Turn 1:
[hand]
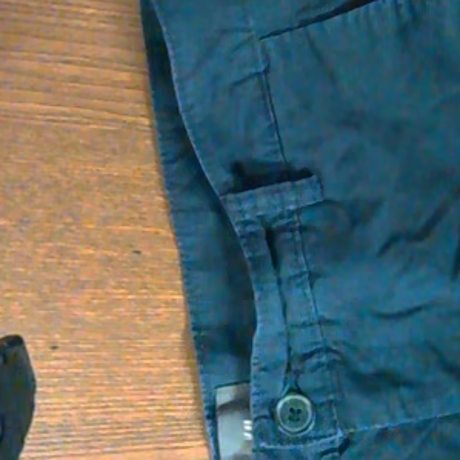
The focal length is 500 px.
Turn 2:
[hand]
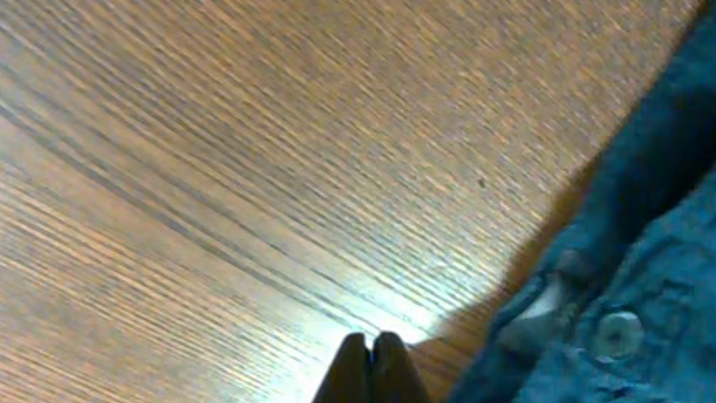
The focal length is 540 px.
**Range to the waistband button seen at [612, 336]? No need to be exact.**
approx. 0.19 meters

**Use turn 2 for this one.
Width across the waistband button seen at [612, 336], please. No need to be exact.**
approx. 0.02 meters

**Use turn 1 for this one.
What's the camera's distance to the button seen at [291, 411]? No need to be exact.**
approx. 0.22 meters

